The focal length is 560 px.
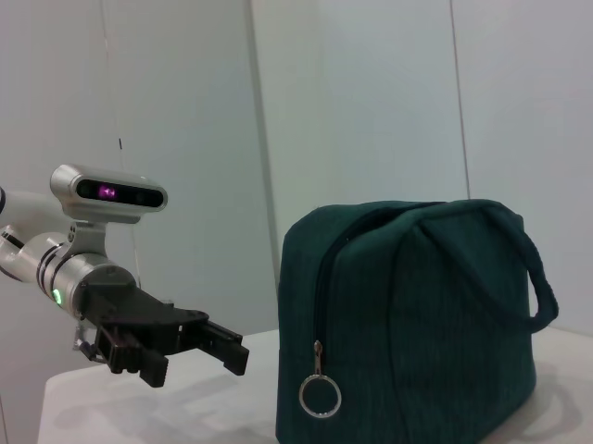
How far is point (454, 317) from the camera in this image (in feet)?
1.299

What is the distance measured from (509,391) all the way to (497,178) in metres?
0.328

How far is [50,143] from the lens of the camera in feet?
4.256

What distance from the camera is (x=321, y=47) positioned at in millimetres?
1047

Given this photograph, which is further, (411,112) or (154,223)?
(154,223)

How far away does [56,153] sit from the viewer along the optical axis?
51.25 inches

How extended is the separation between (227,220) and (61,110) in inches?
17.83

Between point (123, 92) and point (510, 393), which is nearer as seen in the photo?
point (510, 393)

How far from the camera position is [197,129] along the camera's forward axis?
135.9 cm

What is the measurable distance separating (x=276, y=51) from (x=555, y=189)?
30.59 inches

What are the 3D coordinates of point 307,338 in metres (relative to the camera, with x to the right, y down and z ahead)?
(0.003, 0.078, 0.384)

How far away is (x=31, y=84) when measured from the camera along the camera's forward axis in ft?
4.202

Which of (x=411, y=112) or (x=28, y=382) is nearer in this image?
(x=411, y=112)

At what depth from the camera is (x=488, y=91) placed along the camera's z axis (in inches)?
26.95

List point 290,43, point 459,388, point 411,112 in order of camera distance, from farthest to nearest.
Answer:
point 290,43
point 411,112
point 459,388

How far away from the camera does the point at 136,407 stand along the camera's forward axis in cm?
56.9

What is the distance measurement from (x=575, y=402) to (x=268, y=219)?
99.8 centimetres

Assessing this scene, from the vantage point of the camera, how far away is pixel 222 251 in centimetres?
138.7

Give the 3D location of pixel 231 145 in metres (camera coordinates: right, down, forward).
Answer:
(-0.175, -0.192, 1.373)

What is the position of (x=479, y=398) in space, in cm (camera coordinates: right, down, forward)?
(12.9, 12.8, 41.3)

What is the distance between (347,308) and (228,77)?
1095 mm

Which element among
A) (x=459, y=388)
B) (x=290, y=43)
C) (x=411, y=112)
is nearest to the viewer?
(x=459, y=388)

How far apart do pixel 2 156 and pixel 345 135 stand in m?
0.802
